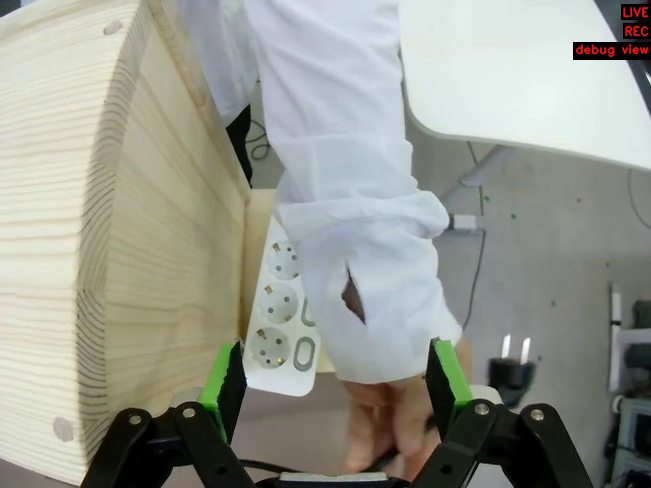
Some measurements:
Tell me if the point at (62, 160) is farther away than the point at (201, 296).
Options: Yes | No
No
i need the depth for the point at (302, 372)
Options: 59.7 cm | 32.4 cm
32.4 cm
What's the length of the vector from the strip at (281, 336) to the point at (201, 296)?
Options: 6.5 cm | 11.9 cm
11.9 cm
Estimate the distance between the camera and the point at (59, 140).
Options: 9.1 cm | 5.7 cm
9.1 cm
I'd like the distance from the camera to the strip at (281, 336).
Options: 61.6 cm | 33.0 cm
33.0 cm
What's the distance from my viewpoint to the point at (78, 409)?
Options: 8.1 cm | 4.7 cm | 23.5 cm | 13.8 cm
8.1 cm
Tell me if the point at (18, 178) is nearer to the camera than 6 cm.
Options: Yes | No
No
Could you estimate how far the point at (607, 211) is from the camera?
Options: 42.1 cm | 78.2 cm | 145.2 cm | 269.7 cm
145.2 cm
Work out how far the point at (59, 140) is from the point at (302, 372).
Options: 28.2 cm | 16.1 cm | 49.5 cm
28.2 cm
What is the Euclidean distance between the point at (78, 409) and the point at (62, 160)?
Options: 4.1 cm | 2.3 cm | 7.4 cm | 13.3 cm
7.4 cm
